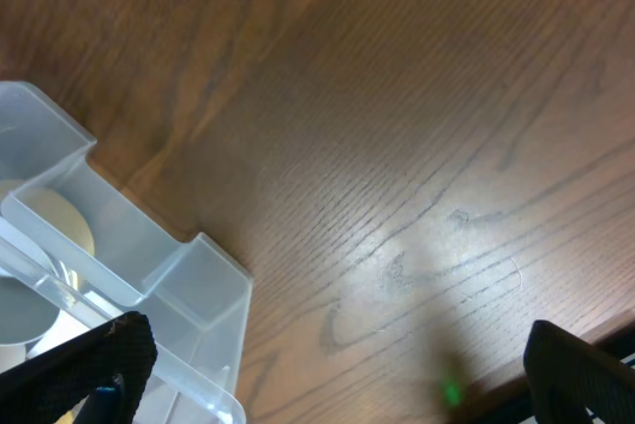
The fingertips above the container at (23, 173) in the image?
No.
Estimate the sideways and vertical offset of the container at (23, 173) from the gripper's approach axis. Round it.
You'd move 0.24 metres to the left and 0.03 metres down.
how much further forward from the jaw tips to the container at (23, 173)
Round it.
0.21 metres.
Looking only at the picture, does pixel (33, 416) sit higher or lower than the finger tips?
In the picture, pixel (33, 416) appears lower than the finger tips.
